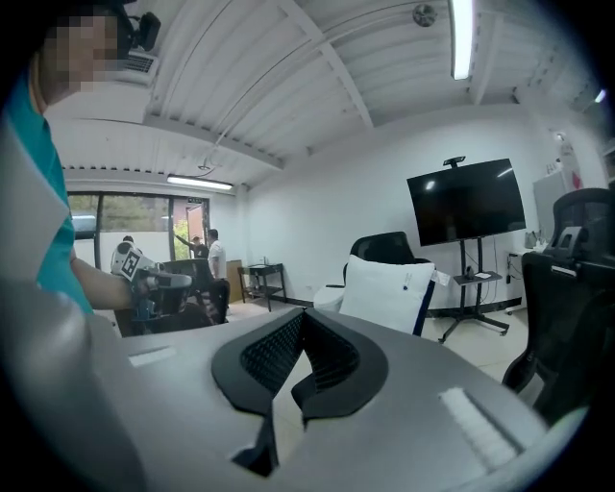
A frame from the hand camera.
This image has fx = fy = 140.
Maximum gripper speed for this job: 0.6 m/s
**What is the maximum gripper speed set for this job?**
0.6 m/s

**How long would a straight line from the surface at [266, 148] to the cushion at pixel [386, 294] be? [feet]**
9 ft.

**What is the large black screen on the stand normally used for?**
Showing videos or presentations

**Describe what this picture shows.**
A wide-angle view past a gripper's black jaws into a white-walled room with office chairs, a screen on a stand, a person close by on the left and other people near the windows.

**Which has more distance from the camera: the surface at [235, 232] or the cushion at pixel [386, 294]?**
The surface at [235, 232].

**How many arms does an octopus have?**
Eight

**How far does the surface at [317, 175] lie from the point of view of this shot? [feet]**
8 ft.

